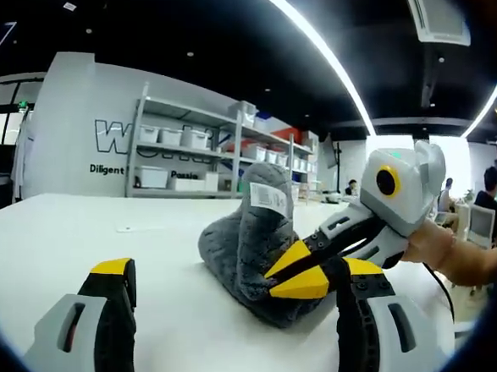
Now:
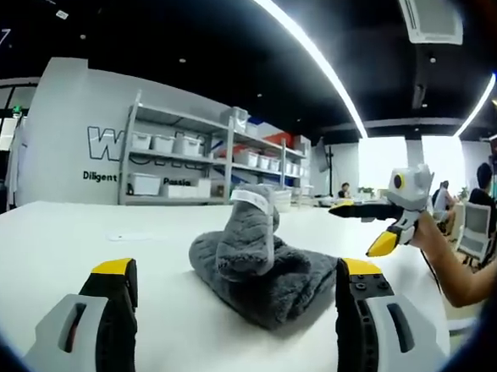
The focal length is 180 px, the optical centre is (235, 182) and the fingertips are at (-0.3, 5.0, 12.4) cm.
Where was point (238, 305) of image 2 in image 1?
[248, 301]
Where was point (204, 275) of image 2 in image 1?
[214, 268]
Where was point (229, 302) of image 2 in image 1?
[238, 297]
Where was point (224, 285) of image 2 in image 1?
[234, 280]
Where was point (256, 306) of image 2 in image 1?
[267, 303]
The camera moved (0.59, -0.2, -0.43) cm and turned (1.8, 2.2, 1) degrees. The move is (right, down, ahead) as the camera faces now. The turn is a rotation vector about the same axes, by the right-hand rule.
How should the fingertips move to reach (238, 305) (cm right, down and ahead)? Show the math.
Match in image 1: (248, 301)
Lens distortion: too large to triangulate
Estimated depth ≈ 15.7 cm
Right of the camera ≈ 0.3 cm
Down from the camera ≈ 13.0 cm
From the fingertips = (right, down, depth) − fingertips = (0.3, 13.0, 15.7) − (-0.3, 5.0, 12.4) = (0.6, 8.0, 3.3) cm
If I closed now, would that point be between the fingertips? no
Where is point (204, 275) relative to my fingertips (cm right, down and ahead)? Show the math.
Match in image 1: (214, 268)
Lens distortion: too large to triangulate
Estimated depth ≈ 21.7 cm
Right of the camera ≈ -4.1 cm
Down from the camera ≈ 12.5 cm
From the fingertips = (right, down, depth) − fingertips = (-4.1, 12.5, 21.7) − (-0.3, 5.0, 12.4) = (-3.8, 7.5, 9.3) cm
If I closed now, would that point be between the fingertips? no
